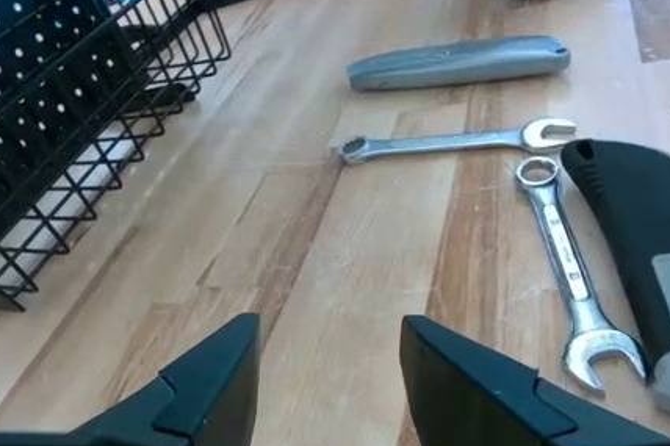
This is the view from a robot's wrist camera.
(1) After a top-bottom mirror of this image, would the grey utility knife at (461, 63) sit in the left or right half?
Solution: Right
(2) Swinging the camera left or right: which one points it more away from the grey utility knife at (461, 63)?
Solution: Left
